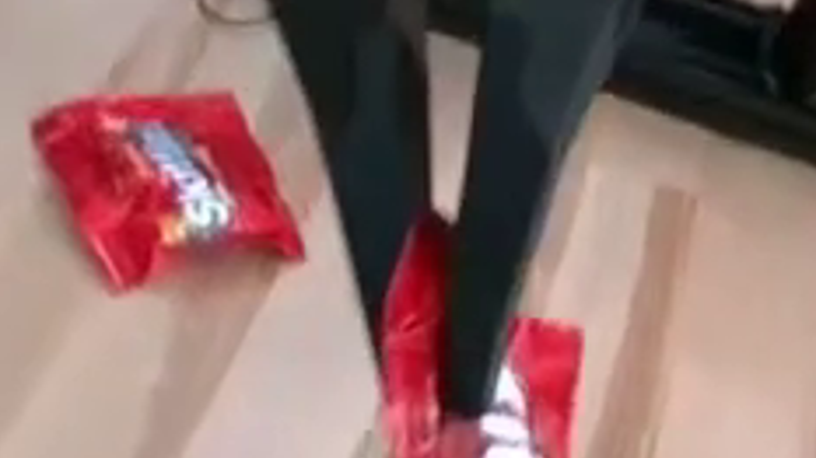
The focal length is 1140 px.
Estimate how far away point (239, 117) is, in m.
0.407
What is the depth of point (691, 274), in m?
0.407
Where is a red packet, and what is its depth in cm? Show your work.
Position in the image: (162, 173)
Edges: (66, 201), (266, 164)
Span in pixels = sqrt((266 - 66)**2 + (201 - 164)**2) = 203 px
True span ~ 6.9 cm
Distance from the camera = focal length * true span / span in pixels = 1140 * 6.9 / 203 = 38.7 cm
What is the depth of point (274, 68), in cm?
43.5
